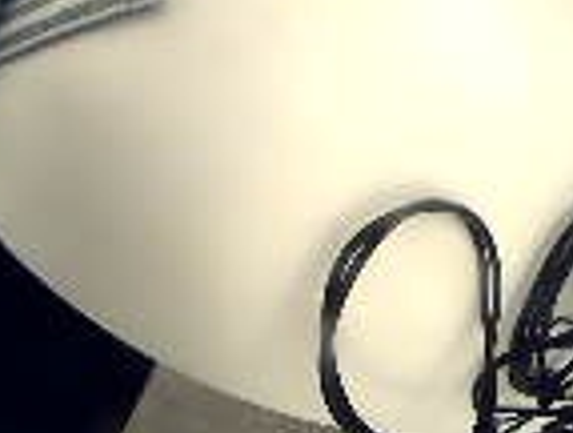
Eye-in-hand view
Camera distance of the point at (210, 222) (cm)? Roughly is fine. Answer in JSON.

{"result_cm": 13}

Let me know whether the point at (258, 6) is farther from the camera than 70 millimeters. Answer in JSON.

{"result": true}

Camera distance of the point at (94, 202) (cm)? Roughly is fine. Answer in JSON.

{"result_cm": 13}

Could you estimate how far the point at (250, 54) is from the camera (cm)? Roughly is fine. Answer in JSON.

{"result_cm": 12}

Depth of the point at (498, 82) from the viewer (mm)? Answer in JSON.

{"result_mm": 117}

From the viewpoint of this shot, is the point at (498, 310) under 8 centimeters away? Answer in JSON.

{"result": false}

